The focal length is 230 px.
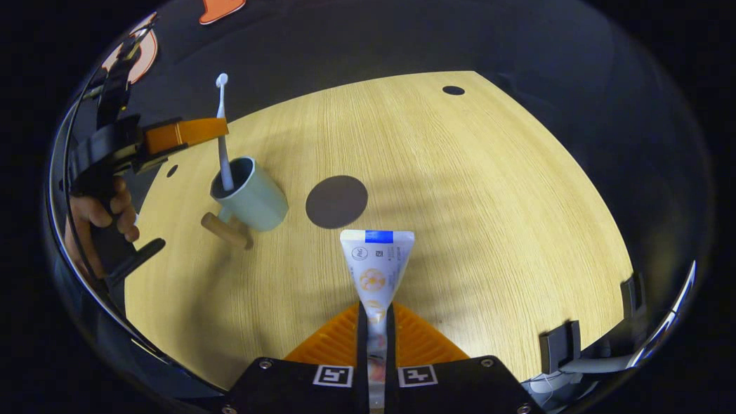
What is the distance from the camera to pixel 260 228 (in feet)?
0.95

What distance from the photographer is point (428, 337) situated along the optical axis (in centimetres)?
9.8

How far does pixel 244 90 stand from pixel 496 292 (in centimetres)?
69.8

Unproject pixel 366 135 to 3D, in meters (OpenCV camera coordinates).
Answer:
(-0.003, -0.141, 0.374)

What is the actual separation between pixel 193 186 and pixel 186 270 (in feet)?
0.77

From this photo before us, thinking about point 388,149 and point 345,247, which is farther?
point 388,149

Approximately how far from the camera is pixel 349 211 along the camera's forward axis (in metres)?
0.29

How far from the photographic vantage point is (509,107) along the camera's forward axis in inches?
14.34

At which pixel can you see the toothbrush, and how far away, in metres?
[222, 152], 0.205 metres

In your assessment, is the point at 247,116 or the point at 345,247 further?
the point at 247,116

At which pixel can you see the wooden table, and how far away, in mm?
(483, 198), 264 mm

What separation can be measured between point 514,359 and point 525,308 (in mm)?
69

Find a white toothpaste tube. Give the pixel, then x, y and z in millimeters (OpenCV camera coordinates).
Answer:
[376, 265], at (5, 40, 132)

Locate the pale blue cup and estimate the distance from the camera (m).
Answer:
(255,198), 0.245 m

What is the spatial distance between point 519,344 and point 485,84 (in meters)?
0.60

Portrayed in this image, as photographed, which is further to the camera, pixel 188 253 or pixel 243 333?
pixel 188 253

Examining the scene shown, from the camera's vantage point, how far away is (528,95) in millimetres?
453

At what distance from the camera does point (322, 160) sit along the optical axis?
356 mm

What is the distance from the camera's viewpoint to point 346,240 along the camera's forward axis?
0.455ft

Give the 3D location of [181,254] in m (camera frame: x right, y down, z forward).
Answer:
(-0.348, 0.097, 0.302)

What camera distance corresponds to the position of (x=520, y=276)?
20.0 cm

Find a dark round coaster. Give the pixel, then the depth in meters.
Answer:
(336, 202), 0.303 meters
